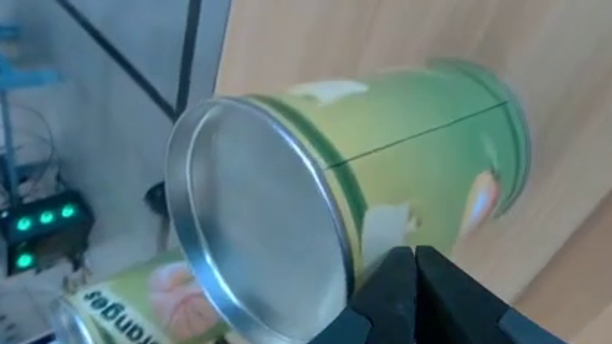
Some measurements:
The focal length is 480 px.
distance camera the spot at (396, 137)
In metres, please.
Around 0.119 m.
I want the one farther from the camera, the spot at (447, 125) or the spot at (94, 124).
The spot at (94, 124), it's more distant.
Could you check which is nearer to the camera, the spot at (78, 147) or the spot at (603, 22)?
Pretty sure it's the spot at (603, 22).
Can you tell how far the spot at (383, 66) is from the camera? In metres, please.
Roughly 0.196 m from the viewpoint.
